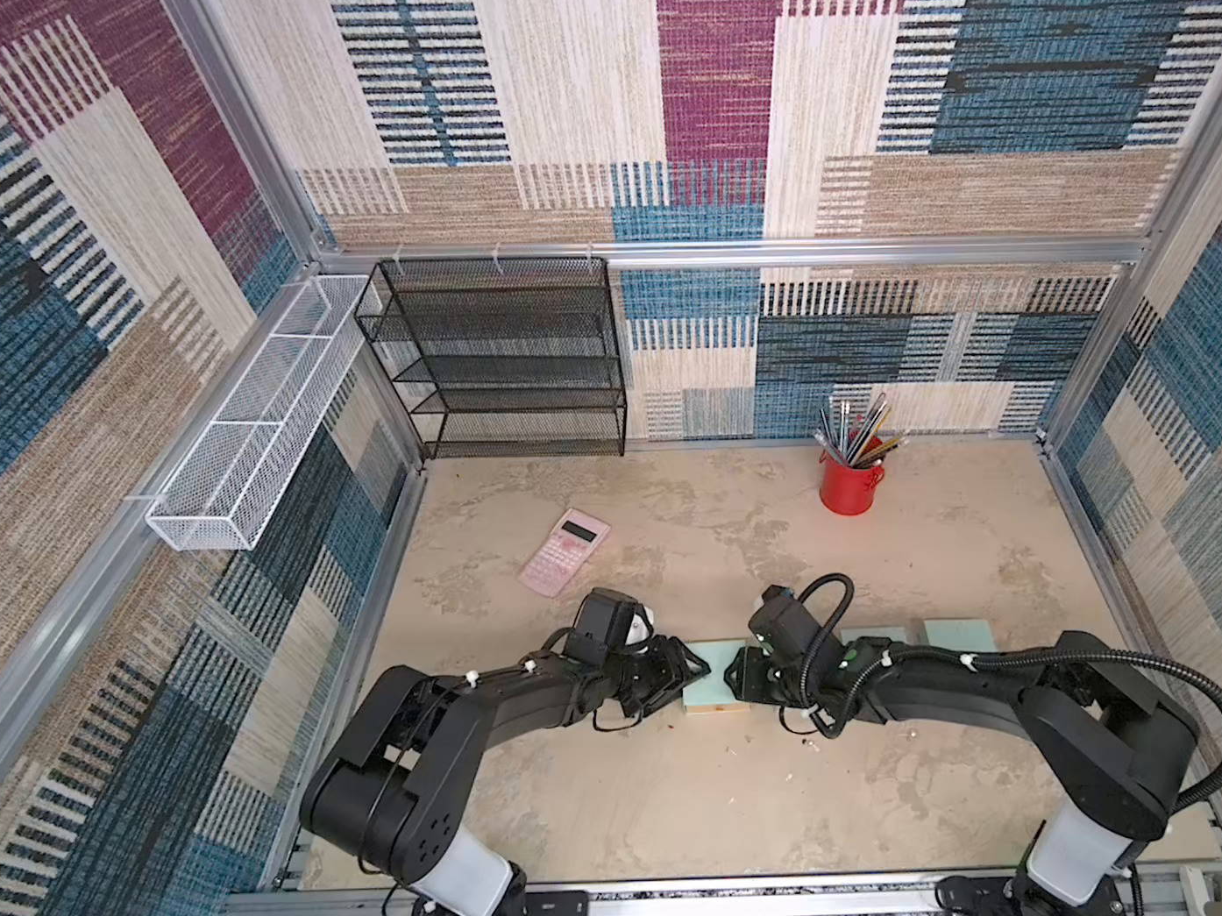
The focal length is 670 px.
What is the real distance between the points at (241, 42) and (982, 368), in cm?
112.5
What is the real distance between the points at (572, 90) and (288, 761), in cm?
93.3
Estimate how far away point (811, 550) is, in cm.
108.4
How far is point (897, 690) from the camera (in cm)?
61.0
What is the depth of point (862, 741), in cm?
88.4
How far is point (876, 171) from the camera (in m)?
0.889
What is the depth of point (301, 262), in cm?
93.5
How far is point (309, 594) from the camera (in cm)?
93.5
